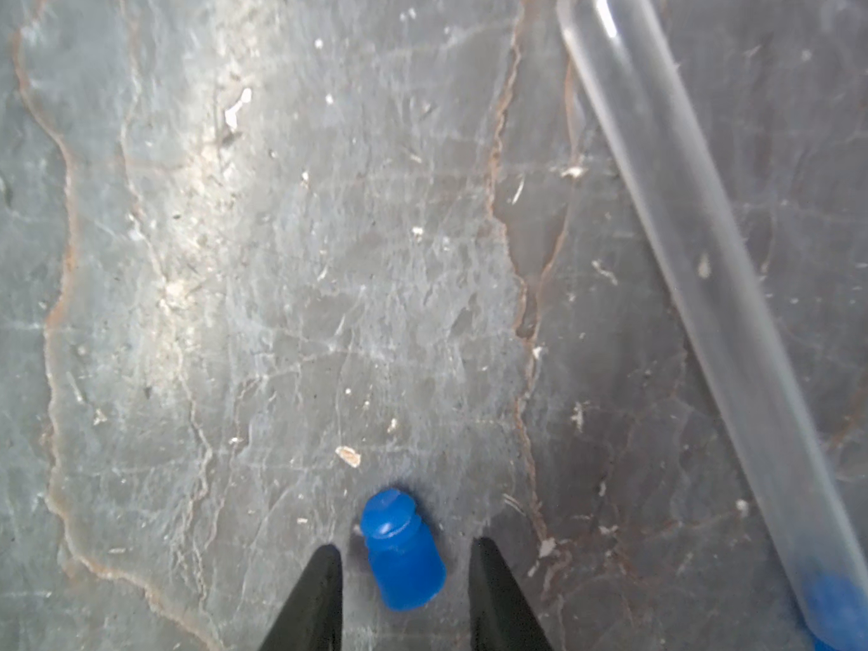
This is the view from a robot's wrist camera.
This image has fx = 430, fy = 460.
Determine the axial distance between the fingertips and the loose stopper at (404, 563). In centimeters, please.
About 0.5 cm.
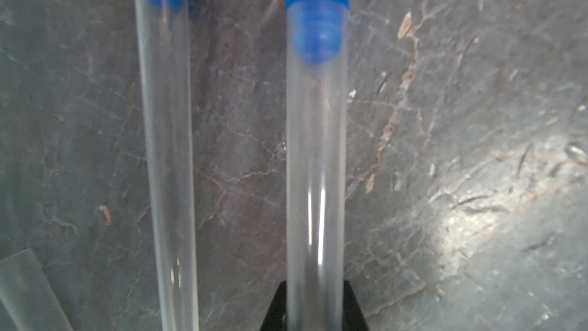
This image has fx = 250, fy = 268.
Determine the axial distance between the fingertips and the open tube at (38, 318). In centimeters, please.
About 2.0 cm.
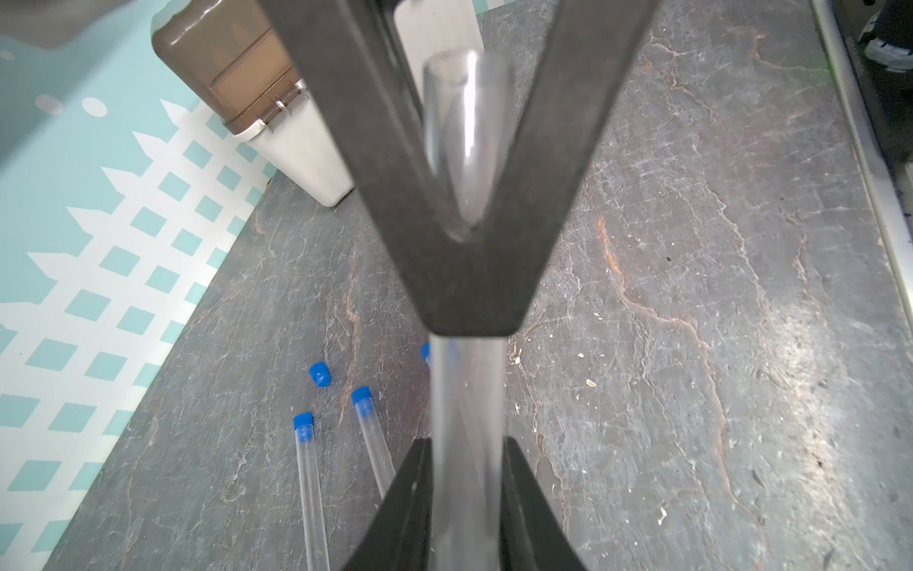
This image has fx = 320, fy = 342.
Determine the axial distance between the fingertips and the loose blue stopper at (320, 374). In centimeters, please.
About 17.3 cm.
